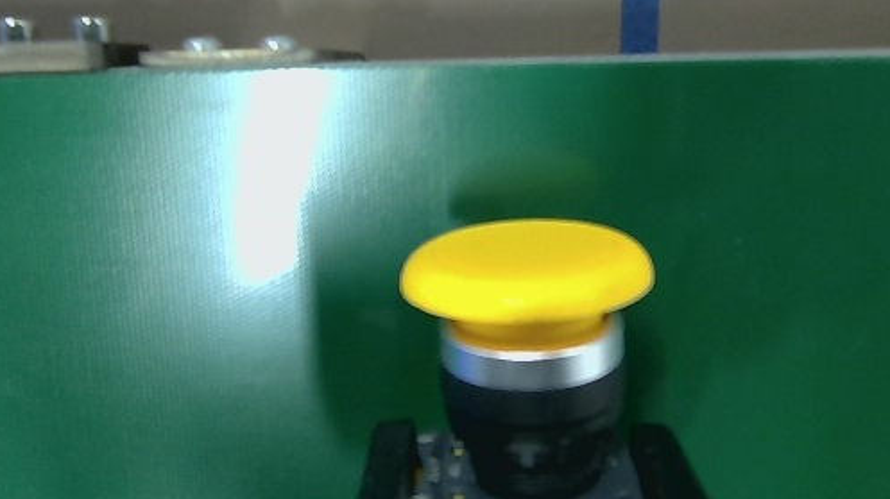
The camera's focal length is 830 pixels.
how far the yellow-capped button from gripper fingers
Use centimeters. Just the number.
5.2
